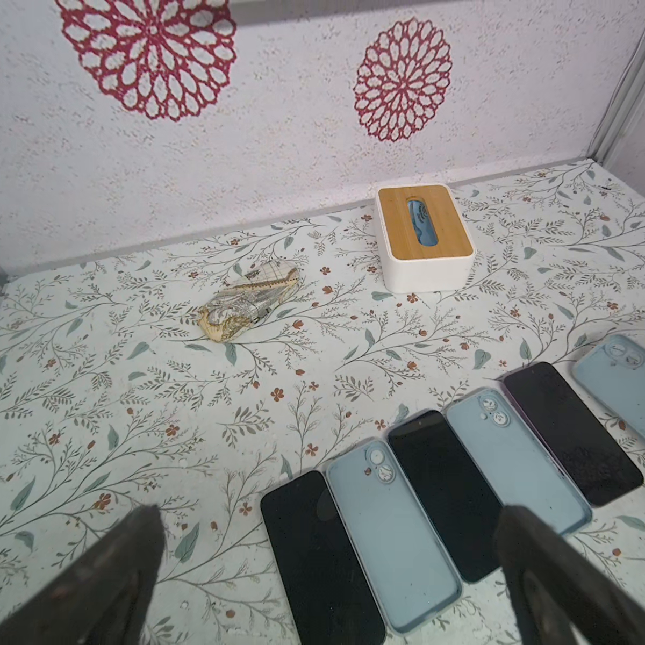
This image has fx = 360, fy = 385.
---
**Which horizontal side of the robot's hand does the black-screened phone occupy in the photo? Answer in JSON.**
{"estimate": "right"}

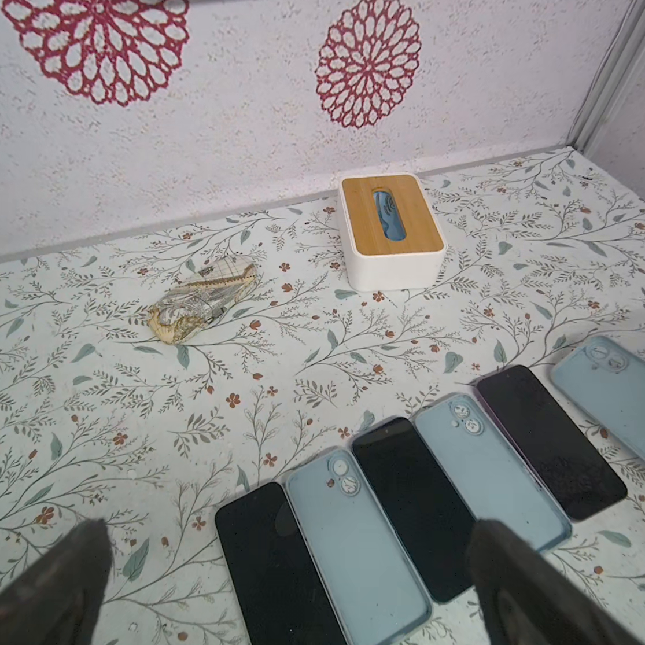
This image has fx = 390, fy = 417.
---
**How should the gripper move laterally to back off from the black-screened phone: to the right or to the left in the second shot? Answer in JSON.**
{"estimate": "left"}

